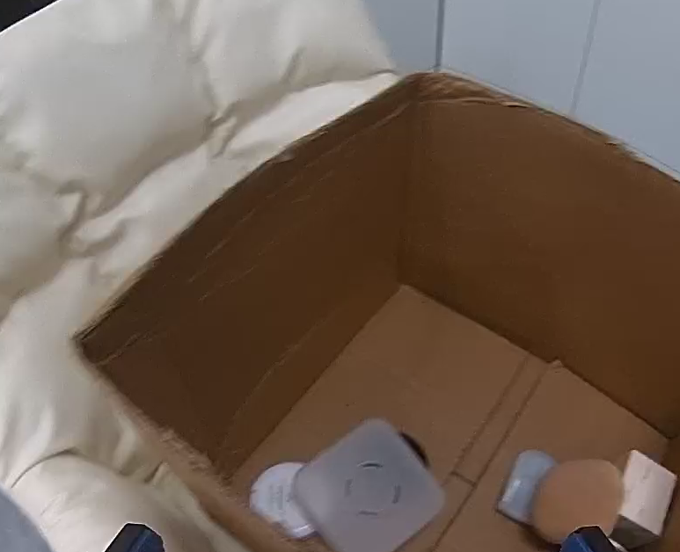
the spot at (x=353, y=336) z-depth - 46 centimetres.
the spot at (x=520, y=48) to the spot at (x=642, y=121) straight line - 37 centimetres.
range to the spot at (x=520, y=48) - 131 centimetres.
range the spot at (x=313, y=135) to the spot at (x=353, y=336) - 21 centimetres.
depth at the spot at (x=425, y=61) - 149 centimetres.
